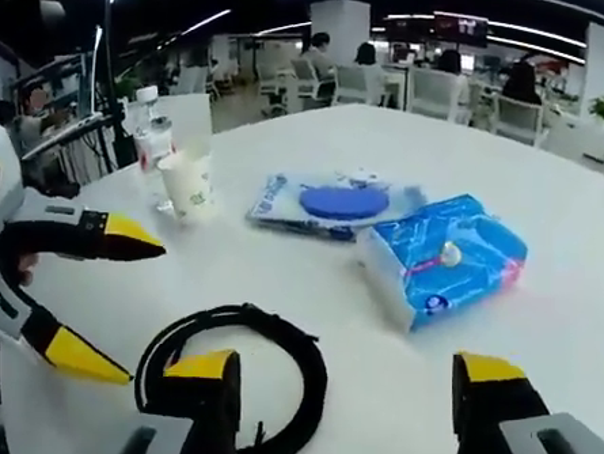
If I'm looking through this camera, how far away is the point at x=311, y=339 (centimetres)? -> Around 20 cm
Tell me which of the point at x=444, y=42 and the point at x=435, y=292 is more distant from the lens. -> The point at x=444, y=42
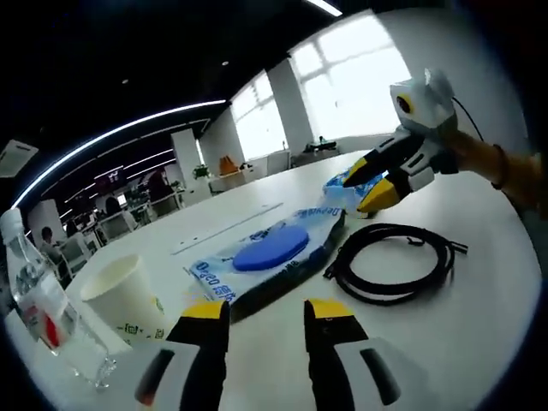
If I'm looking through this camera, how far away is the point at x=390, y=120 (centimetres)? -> Around 156 cm
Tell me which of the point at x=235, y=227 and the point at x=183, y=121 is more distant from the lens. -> The point at x=183, y=121
